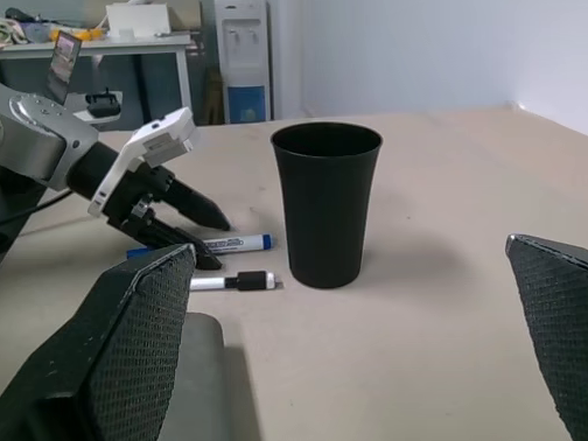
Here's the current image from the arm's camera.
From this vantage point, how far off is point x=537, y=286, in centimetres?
8.9 centimetres
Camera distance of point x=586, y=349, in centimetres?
7.2 centimetres
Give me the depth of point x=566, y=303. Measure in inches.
3.1 inches
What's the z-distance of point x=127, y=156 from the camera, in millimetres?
362 millimetres
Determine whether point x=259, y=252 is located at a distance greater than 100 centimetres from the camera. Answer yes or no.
no
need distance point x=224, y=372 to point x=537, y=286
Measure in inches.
8.9 inches
